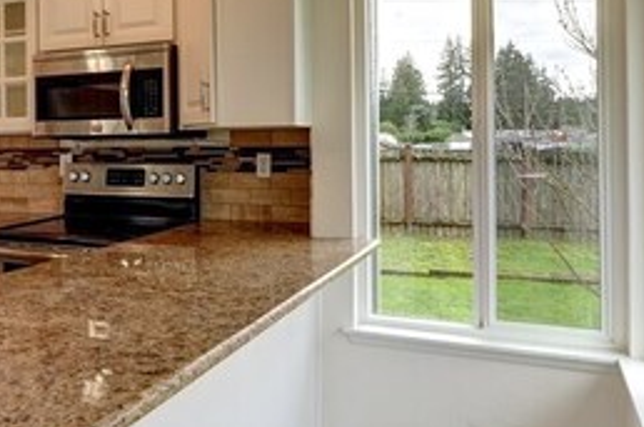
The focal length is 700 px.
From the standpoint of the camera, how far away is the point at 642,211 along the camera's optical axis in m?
2.59

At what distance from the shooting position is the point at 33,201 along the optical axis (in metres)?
3.47

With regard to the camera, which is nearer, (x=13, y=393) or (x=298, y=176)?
(x=13, y=393)

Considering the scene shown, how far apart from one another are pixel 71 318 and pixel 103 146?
6.67 feet

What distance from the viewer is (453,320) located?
9.53 ft

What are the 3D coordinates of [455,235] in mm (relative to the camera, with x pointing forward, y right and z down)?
(2869, 474, 73)

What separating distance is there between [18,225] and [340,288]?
142 cm

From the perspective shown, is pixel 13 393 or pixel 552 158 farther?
pixel 552 158

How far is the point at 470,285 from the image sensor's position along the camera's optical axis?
287 cm

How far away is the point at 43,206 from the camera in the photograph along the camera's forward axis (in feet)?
11.3

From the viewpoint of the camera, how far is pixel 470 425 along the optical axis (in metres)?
2.82

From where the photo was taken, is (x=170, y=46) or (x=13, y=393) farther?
(x=170, y=46)

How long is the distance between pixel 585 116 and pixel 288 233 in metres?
1.13

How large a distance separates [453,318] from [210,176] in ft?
3.72

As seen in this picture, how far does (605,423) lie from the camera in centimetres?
269

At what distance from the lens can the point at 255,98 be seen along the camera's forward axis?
2662 millimetres

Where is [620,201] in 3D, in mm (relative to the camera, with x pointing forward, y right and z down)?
(2625, 956, -58)

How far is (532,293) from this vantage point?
9.21ft

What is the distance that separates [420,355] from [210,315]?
61.2 inches

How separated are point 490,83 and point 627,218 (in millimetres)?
634

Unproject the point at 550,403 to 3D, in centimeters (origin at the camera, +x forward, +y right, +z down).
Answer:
(273, 75, 64)
